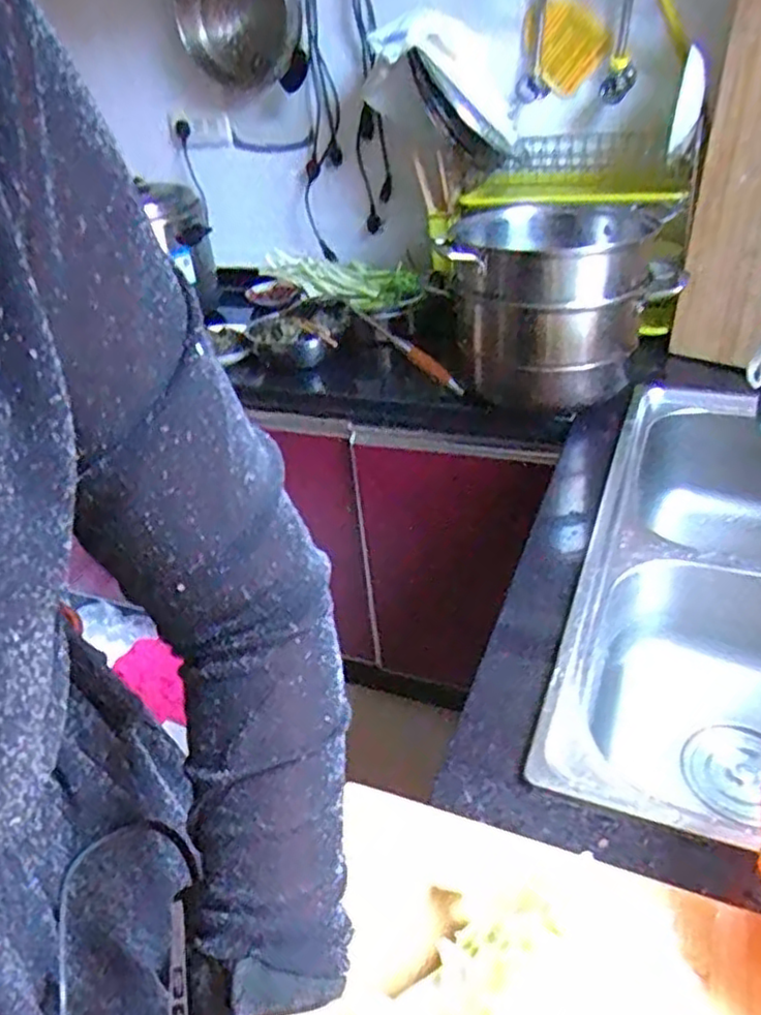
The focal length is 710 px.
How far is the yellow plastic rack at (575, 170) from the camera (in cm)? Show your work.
Endpoints: (461, 194), (688, 186)
Actual span ≈ 38.1 cm
Span in pixels = √((688 - 461)² + (194 - 186)²) = 227 px
Distance from the camera = focal length · actual span / span in pixels = 710 · 38.1 / 227 = 119.2 cm
